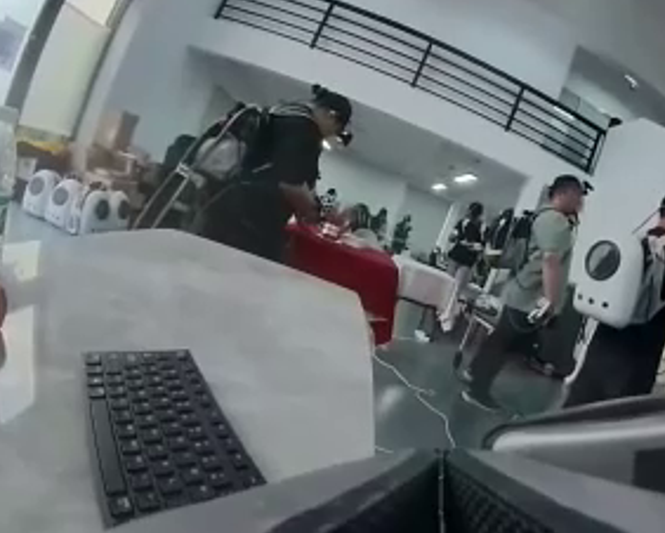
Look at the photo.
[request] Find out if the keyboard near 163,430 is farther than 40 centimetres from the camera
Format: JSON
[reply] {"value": false}
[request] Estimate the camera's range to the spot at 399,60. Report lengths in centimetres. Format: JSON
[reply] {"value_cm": 497.9}
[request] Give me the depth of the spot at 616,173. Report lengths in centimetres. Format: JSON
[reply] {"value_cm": 393.8}
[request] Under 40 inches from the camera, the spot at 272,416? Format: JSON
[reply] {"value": true}
